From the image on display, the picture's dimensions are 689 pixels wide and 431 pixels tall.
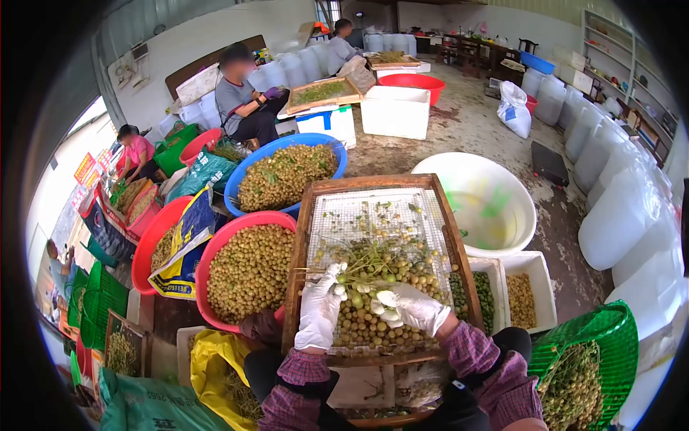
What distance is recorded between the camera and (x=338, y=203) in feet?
2.182

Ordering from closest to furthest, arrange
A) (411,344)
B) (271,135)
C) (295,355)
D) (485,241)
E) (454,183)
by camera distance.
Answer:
(295,355) → (411,344) → (485,241) → (454,183) → (271,135)

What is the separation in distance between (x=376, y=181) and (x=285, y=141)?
59.8cm

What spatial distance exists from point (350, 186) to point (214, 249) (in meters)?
0.568

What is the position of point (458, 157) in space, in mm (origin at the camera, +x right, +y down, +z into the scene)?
(439, -329, 923)

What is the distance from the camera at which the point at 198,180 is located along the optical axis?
99.9cm

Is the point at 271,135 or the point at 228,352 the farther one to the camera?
the point at 271,135

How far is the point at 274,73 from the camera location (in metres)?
1.704

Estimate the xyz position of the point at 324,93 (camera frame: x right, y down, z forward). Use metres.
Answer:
(-0.235, -0.796, 1.118)

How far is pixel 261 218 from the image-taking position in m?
0.738

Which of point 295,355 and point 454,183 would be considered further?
point 454,183

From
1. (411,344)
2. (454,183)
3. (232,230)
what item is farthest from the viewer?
(454,183)

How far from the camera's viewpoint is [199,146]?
3.646ft

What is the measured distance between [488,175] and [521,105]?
2.303 ft

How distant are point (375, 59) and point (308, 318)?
83.33 inches

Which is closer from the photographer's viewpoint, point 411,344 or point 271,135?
point 411,344

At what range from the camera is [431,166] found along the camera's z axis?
954 mm

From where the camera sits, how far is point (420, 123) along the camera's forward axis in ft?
3.792

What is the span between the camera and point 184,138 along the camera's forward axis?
1.470 meters

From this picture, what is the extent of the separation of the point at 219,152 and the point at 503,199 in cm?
155.0

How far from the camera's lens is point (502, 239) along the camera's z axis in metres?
0.757

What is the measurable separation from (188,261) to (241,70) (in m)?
1.185

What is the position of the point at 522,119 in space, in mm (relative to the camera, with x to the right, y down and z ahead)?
(1004, -681, 996)
